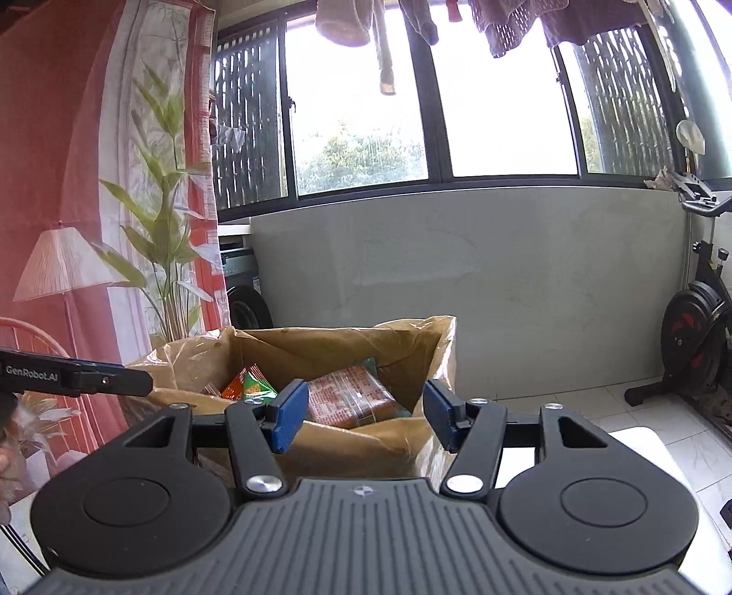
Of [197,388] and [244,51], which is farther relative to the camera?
[244,51]

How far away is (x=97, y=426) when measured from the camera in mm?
490

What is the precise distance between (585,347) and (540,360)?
0.240 m

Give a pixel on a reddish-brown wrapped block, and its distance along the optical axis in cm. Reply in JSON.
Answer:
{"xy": [352, 403], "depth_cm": 29.9}

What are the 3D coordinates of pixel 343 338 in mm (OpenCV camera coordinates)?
(-23, 38, 372)

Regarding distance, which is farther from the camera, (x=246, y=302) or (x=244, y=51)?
(x=244, y=51)

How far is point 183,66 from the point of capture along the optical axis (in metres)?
0.677

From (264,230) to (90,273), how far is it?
1.092m

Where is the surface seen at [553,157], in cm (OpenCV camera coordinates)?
(90.6, -70.1, 135.3)

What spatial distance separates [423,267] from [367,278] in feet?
0.830

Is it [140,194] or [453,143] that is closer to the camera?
[140,194]

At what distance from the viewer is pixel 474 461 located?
64 mm

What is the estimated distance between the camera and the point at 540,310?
1.383 metres

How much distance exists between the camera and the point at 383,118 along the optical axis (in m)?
1.469

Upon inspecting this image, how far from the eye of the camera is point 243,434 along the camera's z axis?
2.92 inches

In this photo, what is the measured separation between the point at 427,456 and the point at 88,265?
2.207 feet

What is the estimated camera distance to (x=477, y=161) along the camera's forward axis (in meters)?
1.440

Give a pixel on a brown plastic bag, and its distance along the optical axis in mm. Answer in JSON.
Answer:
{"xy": [412, 339], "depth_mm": 345}

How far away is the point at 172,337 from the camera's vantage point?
71.4 cm
